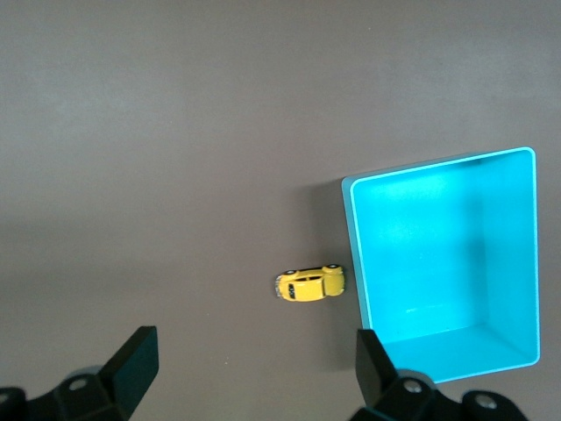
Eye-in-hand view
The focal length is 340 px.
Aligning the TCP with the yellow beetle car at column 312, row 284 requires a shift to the right.
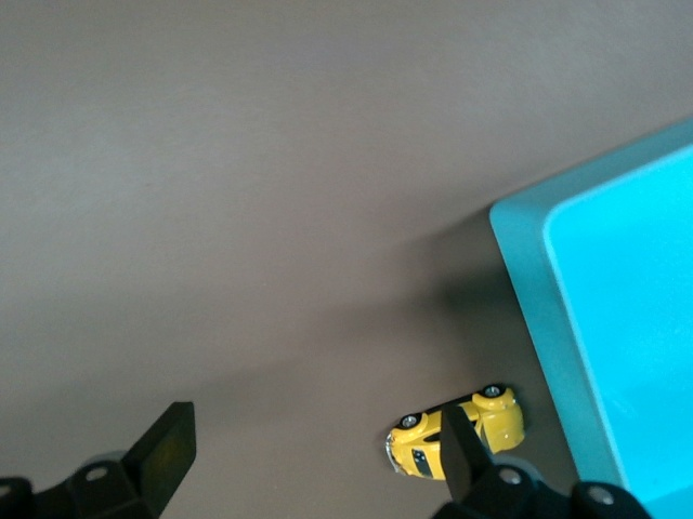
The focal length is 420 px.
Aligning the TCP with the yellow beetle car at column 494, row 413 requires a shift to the right.
